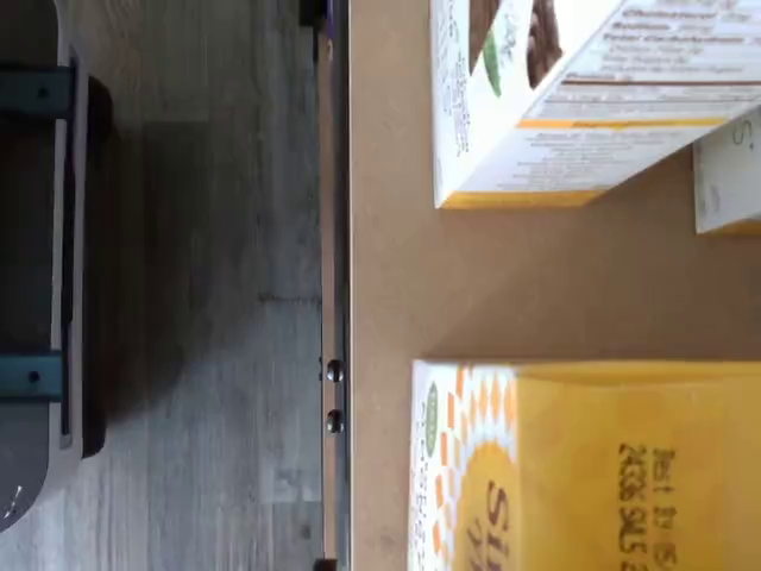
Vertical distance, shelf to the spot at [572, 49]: 133mm
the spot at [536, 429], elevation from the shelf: 134mm
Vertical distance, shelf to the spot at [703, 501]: 136mm
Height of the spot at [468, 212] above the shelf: 0mm
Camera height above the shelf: 245mm
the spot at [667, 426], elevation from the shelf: 136mm
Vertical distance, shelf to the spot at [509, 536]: 129mm
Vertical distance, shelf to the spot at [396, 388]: 0mm
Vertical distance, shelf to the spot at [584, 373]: 133mm
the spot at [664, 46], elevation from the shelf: 135mm
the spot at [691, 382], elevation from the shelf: 135mm
